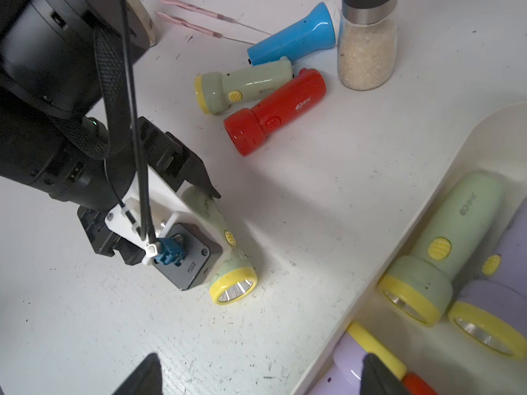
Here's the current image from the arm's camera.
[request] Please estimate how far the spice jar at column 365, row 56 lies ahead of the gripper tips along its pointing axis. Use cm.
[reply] 26.2 centimeters along the approach axis.
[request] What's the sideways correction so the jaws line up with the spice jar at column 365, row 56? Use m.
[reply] 0.105 meters to the right to line up with the spice jar at column 365, row 56.
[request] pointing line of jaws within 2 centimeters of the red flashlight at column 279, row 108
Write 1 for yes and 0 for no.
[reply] 0
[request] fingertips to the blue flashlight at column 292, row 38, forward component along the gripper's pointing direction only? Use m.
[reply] 0.329 meters ahead.
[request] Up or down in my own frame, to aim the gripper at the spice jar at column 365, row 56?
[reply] In gripper coordinates, the vertical direction toward the spice jar at column 365, row 56 is up.
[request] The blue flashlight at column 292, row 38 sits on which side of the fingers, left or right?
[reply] Right.
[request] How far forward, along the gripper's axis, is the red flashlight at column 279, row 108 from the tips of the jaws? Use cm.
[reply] Roughly 26.2 centimeters.
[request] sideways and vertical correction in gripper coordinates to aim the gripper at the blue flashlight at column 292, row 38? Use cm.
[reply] The alignment correction needed for the blue flashlight at column 292, row 38 in gripper coordinates is 3.5 centimeters to the right and 10.7 centimeters up.
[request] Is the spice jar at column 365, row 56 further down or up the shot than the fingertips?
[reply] In the shot, the spice jar at column 365, row 56 appears further up.
